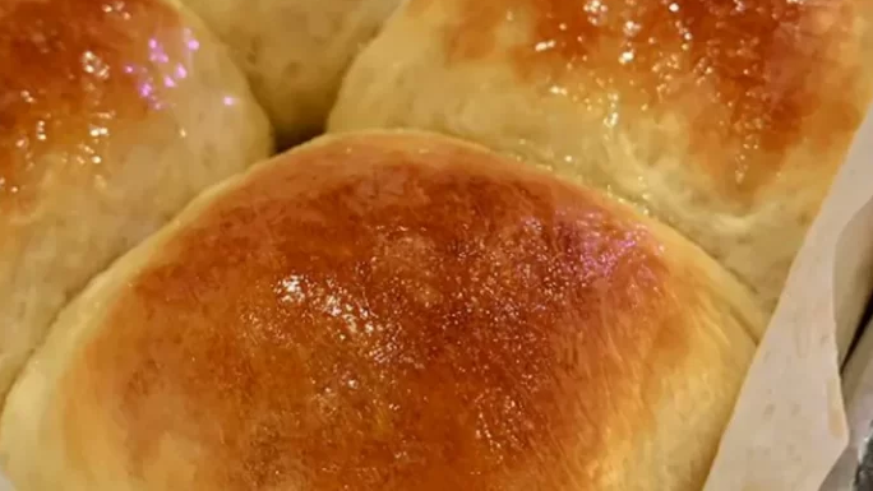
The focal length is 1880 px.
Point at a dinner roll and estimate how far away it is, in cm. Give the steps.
Location: (391, 338)
Opposite edges: (27, 370), (754, 313)
Span in pixels = √((754 - 27)² + (370 - 313)²) = 729 px
Real span ≈ 7.5 cm
Depth = focal length · real span / span in pixels = 1880 · 7.5 / 729 = 19.3 cm
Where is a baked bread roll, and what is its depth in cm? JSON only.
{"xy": [663, 45], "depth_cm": 21.9}
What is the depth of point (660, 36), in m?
0.219
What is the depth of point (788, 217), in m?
0.211
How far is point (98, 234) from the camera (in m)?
0.215
